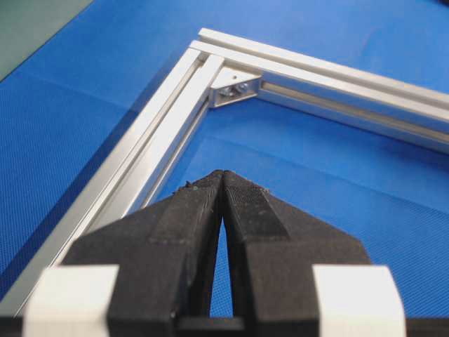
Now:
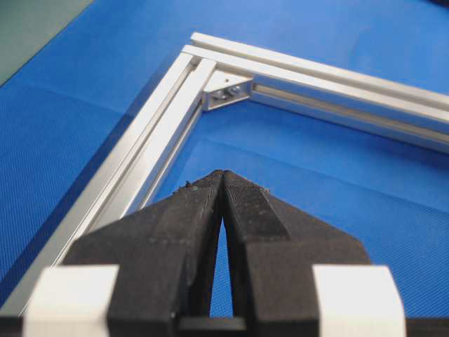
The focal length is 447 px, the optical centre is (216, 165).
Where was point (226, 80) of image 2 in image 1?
[234, 77]
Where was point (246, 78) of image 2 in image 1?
[254, 76]
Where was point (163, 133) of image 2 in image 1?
[168, 128]
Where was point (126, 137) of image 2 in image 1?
[131, 133]
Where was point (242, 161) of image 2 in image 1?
[249, 160]
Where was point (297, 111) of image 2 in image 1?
[305, 111]
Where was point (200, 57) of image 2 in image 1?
[208, 53]
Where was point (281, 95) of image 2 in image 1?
[290, 94]
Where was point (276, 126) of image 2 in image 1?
[284, 124]
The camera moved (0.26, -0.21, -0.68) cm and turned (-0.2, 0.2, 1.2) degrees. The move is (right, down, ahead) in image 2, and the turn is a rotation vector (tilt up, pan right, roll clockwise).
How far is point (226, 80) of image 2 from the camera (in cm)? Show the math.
Match in image 1: (234, 77)
Lens distortion: small
With the camera's turn undone = (234, 77) rotated by (0.2, -0.2, -1.2) degrees = (231, 75)
Disparity in x = 231 - 226 = 5 px, too small to triangulate
Depth by eye ≈ 32.2 cm
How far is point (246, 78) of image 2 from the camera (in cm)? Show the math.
Match in image 1: (254, 76)
Lens distortion: small
With the camera's turn undone = (254, 76) rotated by (0.2, -0.2, -1.2) degrees = (251, 74)
Disparity in x = 251 - 246 = 5 px, too small to triangulate
Depth by eye ≈ 32.4 cm
